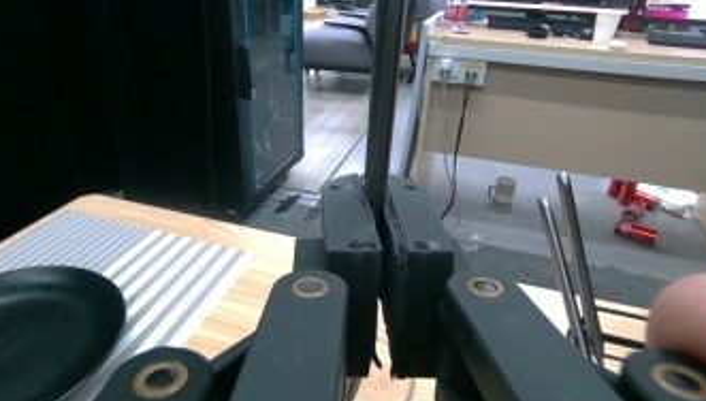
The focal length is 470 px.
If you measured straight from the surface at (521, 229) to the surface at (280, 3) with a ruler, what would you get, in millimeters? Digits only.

1293

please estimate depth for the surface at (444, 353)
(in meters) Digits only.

0.079

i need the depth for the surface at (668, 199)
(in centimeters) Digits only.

212.3

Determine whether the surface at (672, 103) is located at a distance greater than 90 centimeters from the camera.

yes

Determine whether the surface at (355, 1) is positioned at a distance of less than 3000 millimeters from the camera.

no

